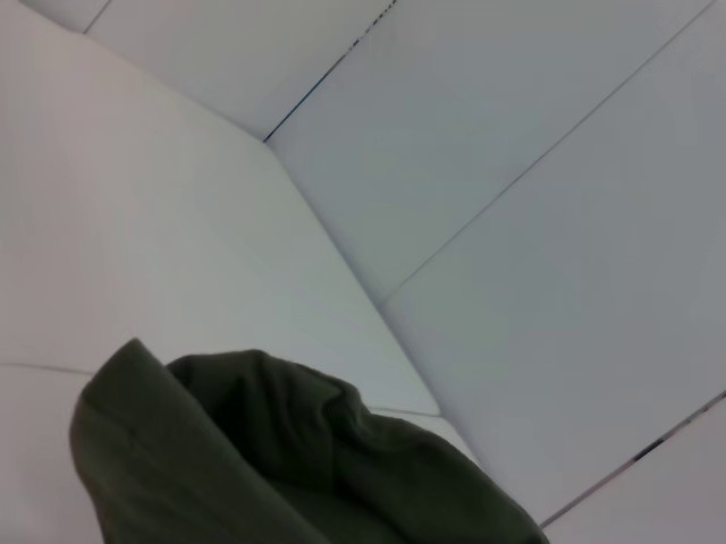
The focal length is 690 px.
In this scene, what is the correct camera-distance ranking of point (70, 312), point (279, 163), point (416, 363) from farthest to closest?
point (279, 163) → point (416, 363) → point (70, 312)

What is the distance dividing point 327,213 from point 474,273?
281mm

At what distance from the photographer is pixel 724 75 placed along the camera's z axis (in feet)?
2.82

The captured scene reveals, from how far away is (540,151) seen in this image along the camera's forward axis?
0.96 m

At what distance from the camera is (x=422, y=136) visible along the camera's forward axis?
1.06m

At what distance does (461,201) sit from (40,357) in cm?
68.6

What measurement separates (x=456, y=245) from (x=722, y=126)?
1.187ft

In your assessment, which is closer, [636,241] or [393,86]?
[636,241]

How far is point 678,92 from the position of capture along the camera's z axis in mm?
882

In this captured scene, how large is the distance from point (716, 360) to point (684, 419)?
7.7cm

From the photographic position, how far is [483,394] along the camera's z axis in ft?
3.06

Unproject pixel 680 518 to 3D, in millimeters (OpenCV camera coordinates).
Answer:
(367, 275, 789)

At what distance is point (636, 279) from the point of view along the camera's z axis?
864mm

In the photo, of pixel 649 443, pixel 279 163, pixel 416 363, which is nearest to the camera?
pixel 649 443

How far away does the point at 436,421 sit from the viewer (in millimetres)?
900

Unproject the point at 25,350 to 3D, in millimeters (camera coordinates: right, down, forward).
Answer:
(-206, 47, 435)

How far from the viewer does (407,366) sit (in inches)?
38.03

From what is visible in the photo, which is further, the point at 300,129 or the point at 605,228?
the point at 300,129

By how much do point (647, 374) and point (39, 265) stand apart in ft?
2.23

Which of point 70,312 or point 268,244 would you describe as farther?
point 268,244

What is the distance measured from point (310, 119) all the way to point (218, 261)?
50.9cm

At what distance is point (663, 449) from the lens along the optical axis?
81.2 centimetres

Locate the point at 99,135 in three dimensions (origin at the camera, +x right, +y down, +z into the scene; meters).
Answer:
(-0.271, -0.149, 0.738)
